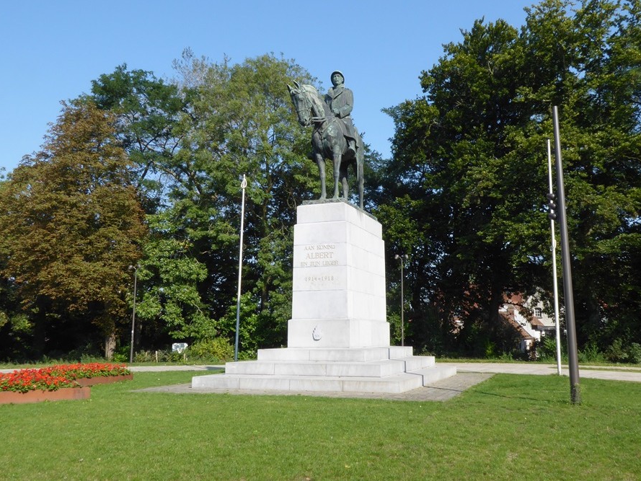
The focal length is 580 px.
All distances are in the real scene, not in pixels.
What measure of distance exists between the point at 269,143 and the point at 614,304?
22926 millimetres

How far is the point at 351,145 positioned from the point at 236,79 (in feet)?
74.9

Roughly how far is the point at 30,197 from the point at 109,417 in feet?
92.4

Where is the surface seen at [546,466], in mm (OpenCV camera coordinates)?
(2528, 2527, 6423)

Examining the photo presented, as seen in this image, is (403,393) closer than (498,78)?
Yes

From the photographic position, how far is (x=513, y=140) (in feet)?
101

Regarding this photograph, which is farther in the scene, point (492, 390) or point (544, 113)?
point (544, 113)

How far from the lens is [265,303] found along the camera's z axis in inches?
1436

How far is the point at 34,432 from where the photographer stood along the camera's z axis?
857 centimetres

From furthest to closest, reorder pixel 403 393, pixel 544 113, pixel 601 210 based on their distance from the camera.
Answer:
1. pixel 544 113
2. pixel 601 210
3. pixel 403 393

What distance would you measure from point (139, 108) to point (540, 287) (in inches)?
1177

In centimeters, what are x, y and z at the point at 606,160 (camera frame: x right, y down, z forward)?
(1485, -416, 2975)

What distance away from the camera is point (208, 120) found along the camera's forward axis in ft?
125

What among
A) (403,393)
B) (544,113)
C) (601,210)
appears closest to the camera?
(403,393)

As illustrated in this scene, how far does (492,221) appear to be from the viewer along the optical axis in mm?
30934

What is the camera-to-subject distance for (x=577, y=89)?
31.1 metres

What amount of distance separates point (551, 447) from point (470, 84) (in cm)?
2987

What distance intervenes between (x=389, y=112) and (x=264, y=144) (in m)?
10.1

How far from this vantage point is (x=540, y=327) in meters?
67.6

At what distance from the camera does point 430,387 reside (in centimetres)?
1419

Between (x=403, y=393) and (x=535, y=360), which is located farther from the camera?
(x=535, y=360)

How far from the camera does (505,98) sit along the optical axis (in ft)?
112

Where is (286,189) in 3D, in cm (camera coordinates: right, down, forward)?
(-232, -351, 3980)
